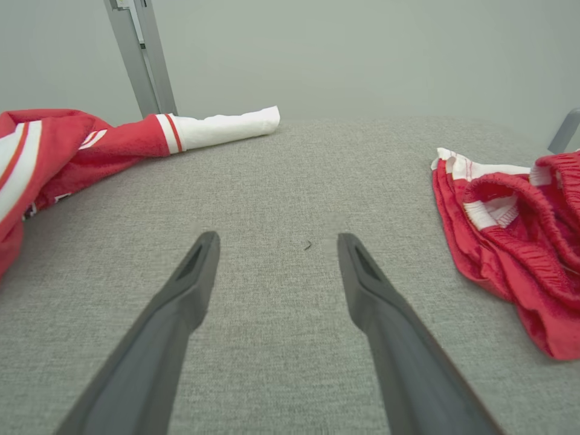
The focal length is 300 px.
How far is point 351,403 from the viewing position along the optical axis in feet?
0.438

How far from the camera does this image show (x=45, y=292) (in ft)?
0.541

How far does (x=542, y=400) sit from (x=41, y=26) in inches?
31.10

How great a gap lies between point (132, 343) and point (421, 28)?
0.700 m

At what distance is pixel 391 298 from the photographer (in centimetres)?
8.2

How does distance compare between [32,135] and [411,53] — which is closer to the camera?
[32,135]

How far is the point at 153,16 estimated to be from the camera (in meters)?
0.501

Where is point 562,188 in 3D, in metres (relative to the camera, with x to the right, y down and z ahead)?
(0.171, -0.018, 0.195)

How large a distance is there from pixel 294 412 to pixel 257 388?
0.019 meters

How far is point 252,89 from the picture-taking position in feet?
1.987

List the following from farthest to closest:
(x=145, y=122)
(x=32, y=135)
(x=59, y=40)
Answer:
(x=59, y=40) → (x=145, y=122) → (x=32, y=135)

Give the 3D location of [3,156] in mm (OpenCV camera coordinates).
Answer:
(-176, -38, 166)

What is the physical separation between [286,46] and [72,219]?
503 mm

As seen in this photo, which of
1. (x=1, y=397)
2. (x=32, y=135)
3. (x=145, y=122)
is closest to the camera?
(x=1, y=397)

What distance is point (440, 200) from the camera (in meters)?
0.234

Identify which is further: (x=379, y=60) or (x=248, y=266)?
(x=379, y=60)

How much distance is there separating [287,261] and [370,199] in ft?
0.298

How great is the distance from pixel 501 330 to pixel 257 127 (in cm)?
26.2

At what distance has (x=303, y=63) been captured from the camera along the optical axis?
586mm

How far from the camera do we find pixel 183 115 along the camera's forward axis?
2.045ft

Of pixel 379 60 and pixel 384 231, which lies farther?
pixel 379 60

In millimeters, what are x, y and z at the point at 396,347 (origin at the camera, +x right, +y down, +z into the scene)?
(25, 30, 71)

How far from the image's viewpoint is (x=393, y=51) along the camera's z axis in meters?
0.595
